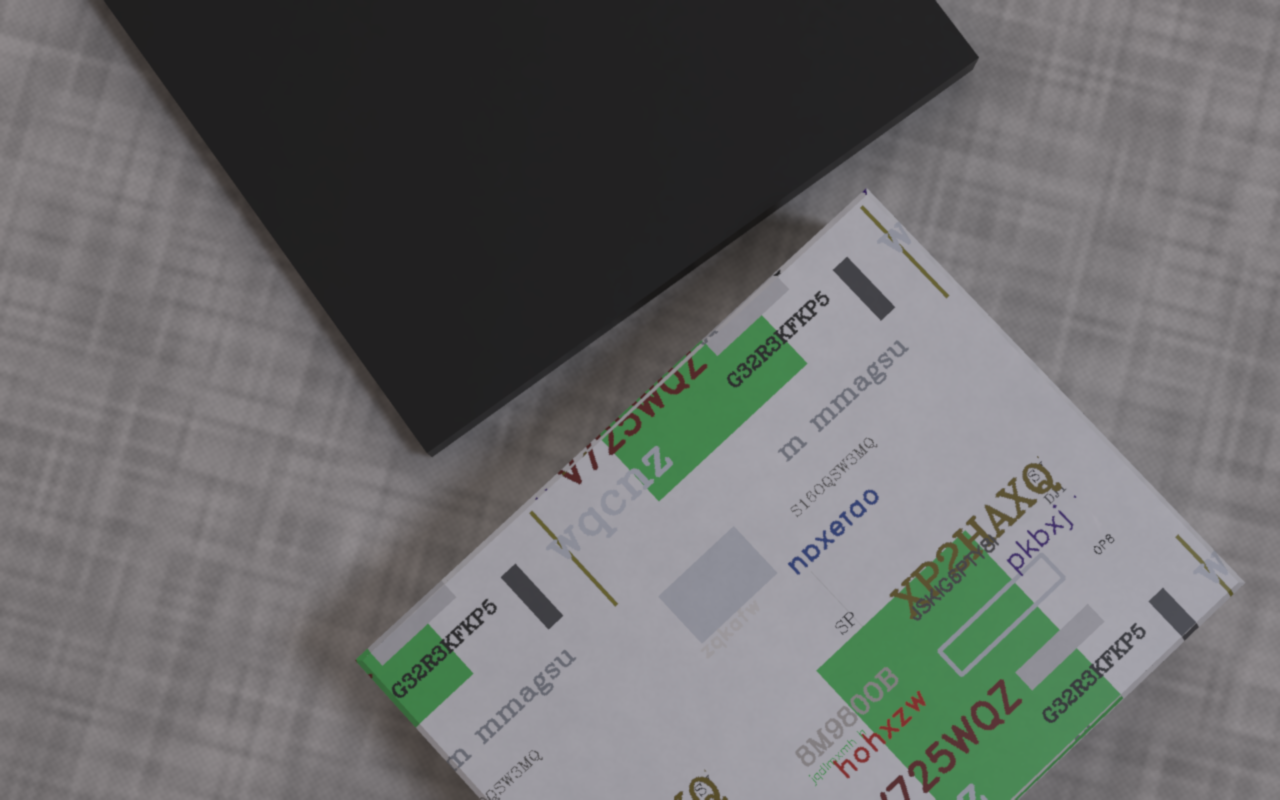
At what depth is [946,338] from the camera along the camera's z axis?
0.29 meters

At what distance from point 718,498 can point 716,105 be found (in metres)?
0.06

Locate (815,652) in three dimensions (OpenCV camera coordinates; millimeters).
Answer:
(23, 33, 284)

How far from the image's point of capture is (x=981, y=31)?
0.33 metres

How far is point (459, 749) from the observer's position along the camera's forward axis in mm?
283

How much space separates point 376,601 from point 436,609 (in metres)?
0.03

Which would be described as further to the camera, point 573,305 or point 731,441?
point 573,305

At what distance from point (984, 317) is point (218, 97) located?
0.382 feet

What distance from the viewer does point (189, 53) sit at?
0.32 metres

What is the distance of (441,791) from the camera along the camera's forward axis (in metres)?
0.31

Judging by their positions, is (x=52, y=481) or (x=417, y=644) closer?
(x=417, y=644)

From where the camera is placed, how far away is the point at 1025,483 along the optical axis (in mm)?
286

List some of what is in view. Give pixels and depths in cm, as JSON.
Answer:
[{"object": "box", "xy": [812, 566], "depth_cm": 28.5}]

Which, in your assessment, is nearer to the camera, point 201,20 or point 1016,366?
point 1016,366

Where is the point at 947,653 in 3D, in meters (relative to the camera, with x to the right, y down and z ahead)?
(0.040, 0.033, 0.284)

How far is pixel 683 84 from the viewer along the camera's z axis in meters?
0.32

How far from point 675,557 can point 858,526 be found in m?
0.02

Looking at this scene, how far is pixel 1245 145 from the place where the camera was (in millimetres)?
322
